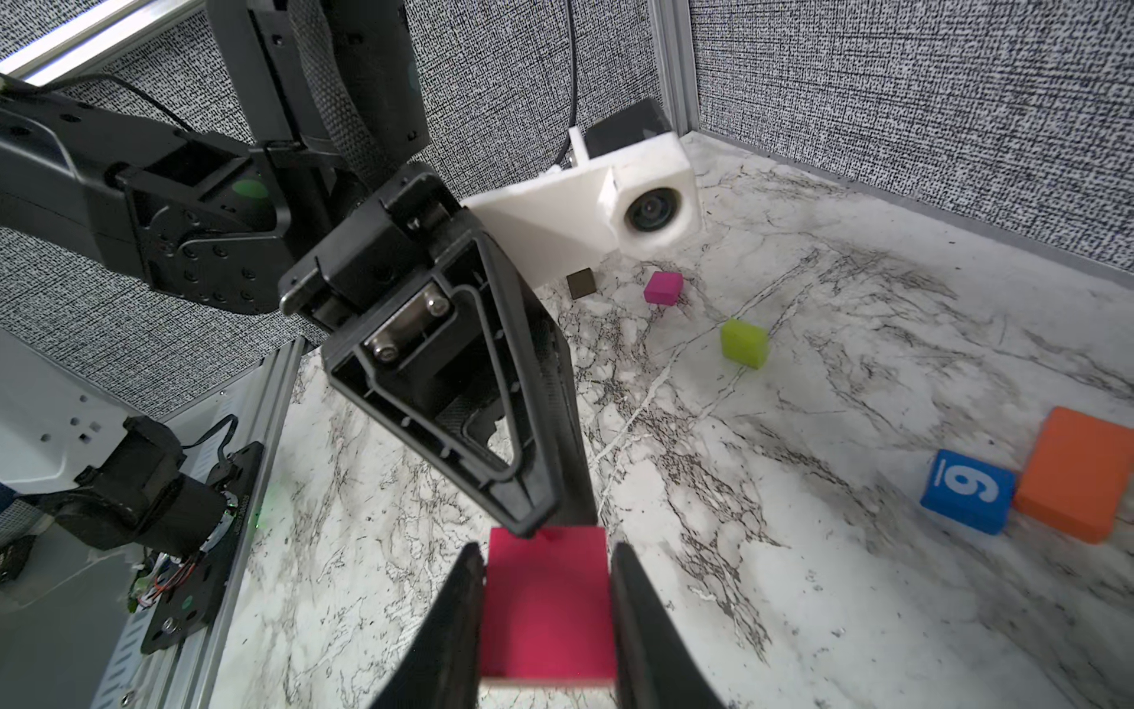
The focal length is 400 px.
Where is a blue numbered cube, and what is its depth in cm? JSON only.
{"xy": [970, 488], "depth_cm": 20.9}
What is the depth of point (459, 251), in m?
0.123
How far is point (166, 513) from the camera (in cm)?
37.3
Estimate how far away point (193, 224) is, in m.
0.178
